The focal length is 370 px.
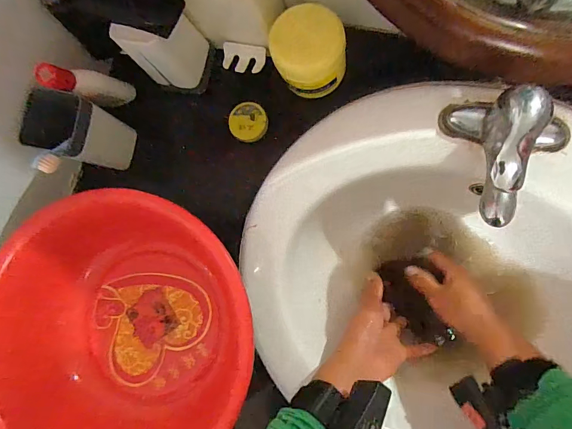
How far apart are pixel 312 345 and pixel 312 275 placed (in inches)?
3.31

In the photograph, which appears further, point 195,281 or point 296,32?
point 195,281

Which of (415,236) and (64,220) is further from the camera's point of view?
(415,236)

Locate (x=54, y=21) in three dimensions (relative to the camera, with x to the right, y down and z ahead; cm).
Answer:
(-25.4, -21.3, 42.6)

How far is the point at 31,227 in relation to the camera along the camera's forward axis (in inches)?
15.65

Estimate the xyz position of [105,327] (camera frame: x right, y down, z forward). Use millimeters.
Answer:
(-217, 137, 465)

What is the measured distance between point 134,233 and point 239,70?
0.767ft

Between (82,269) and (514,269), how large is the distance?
21.25 inches

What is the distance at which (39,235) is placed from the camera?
0.406 m

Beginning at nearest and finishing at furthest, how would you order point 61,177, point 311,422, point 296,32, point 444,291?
point 311,422 → point 296,32 → point 444,291 → point 61,177

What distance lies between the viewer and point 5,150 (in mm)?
420

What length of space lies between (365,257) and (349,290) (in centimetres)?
5.1

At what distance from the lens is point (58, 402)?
16.77 inches

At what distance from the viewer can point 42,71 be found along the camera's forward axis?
39.3 cm

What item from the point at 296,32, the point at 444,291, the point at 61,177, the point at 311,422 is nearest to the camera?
the point at 311,422

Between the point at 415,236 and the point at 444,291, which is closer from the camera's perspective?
the point at 444,291

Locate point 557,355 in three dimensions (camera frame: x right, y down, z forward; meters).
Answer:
(0.331, 0.171, 0.436)

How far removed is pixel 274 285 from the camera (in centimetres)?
44.3

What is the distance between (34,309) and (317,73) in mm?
406

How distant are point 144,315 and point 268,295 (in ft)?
0.500

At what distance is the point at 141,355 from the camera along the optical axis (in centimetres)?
45.7

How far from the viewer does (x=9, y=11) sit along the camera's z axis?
389mm

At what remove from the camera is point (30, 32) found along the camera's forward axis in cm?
41.1
